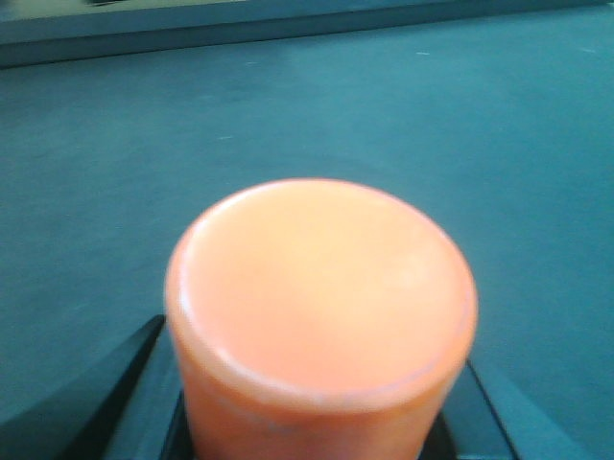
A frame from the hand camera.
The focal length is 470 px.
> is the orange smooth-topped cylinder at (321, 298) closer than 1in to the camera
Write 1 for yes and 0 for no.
0
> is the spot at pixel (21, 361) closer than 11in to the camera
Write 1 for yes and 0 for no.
0
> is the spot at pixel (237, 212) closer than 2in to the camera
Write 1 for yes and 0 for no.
0
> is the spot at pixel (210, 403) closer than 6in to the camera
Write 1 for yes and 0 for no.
1
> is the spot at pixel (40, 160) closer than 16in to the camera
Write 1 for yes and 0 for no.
0
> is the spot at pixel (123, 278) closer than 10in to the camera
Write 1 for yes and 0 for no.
0
